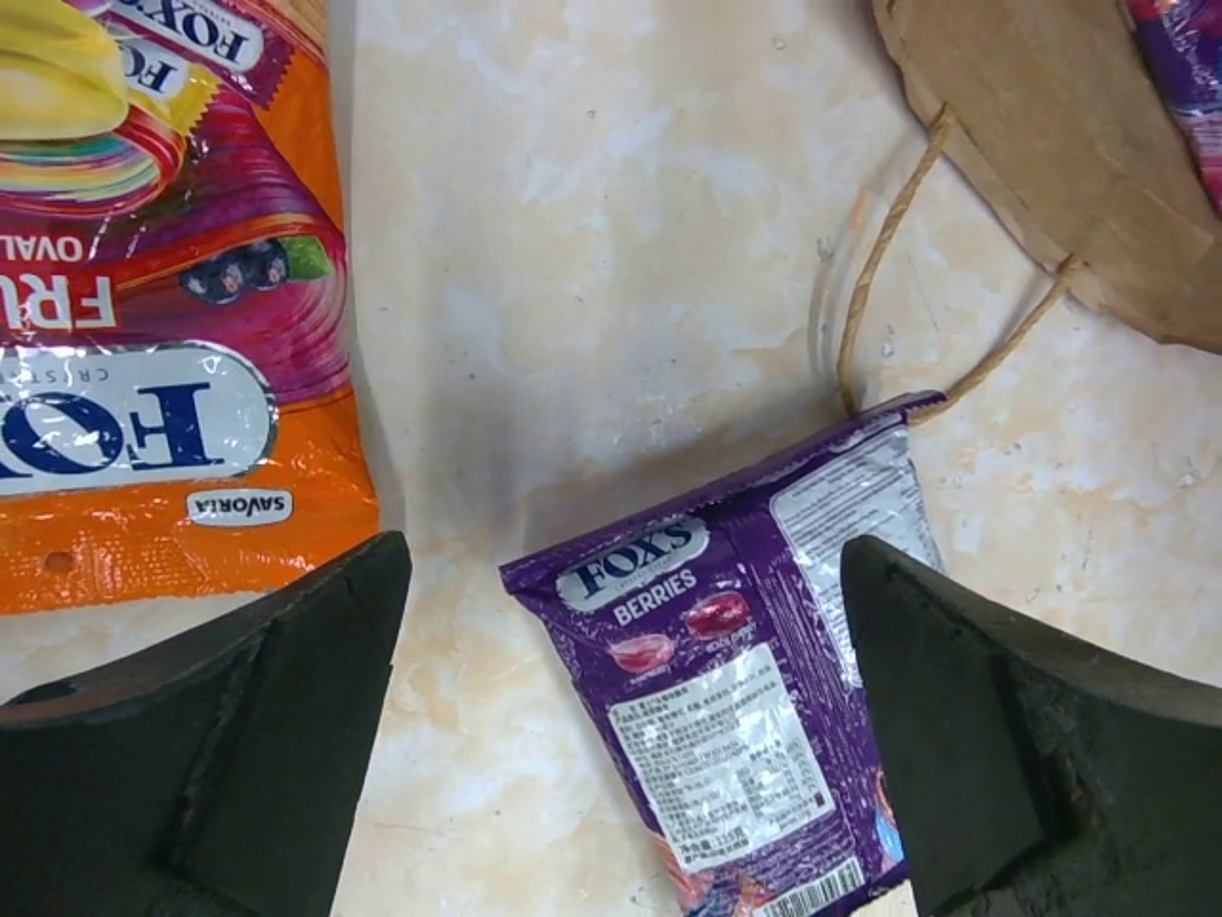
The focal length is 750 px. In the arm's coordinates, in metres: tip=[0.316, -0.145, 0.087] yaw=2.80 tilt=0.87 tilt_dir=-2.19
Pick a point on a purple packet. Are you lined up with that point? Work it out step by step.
Purple packet: pixel (736, 688)
Spot straight below the gripper: (554, 514)
Offset right in the picture ~ 0.044 m
Offset up in the picture ~ -0.046 m
Picture right, in the arm's axes = (cos(yaw), sin(yaw)) = (cos(2.80), sin(2.80)) = (-0.942, 0.335)
Picture up, in the arm's axes = (-sin(yaw), cos(yaw)) = (-0.335, -0.942)
Move = offset right * picture right + offset up * picture up = 0.044 * (-0.942, 0.335) + (-0.046) * (-0.335, -0.942) = (-0.026, 0.058) m
Target = tip + move = (0.316, -0.145) + (-0.026, 0.058) = (0.290, -0.087) m
Distance to move = sqrt((-0.026)**2 + 0.058**2) = 0.064 m
Lined up (within 0.02 m)? 0.064 >= 0.02, so no
